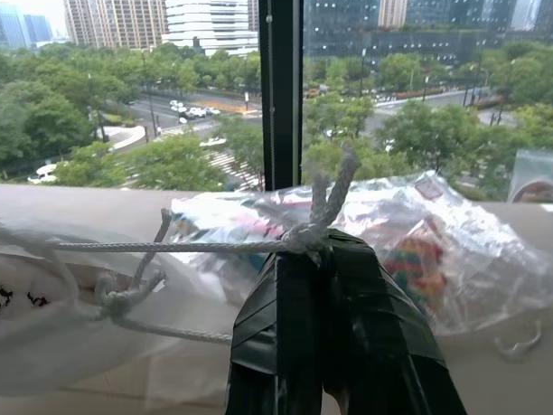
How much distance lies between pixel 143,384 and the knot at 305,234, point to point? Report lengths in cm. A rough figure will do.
26 centimetres
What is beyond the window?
Trees, roads and city buildings
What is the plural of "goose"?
Geese
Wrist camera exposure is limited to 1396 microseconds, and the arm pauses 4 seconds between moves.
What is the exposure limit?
The exposure limit is 1396 microseconds.
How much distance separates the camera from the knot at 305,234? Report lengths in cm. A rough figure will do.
8 centimetres
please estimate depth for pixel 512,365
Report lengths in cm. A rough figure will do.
28 centimetres
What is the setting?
It is an indoor window ledge overlooking a city street.
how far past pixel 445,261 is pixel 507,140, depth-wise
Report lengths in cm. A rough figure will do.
54 centimetres
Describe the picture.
A black-wrapped gripper with grey cord tied at its tip is in front of clear plastic bags on a window ledge, with trees, roads and buildings outside.
